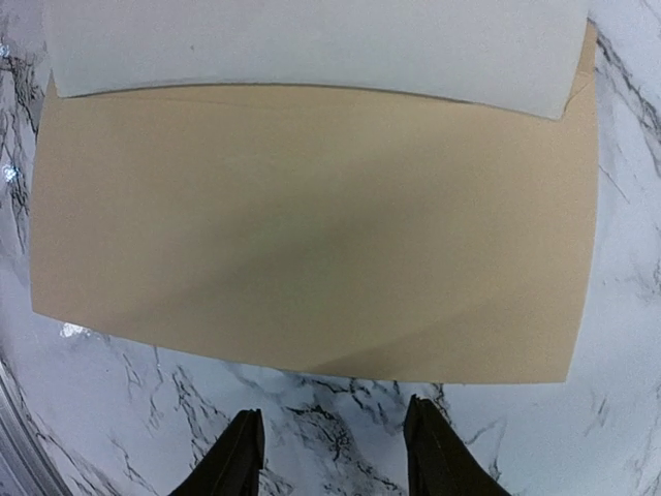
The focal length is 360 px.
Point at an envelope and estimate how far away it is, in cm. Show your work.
Location: (356, 233)
Edge pixels: (312, 87), (316, 372)
Apparent size = sqrt((316 - 312)**2 + (372 - 87)**2) = 285 px
Physical size ~ 9.0 cm
Depth = focal length * physical size / apparent size = 360 * 9.0 / 285 = 11.4 cm
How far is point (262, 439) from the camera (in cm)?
9.7
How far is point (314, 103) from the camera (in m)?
0.10
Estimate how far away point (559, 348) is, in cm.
10.1
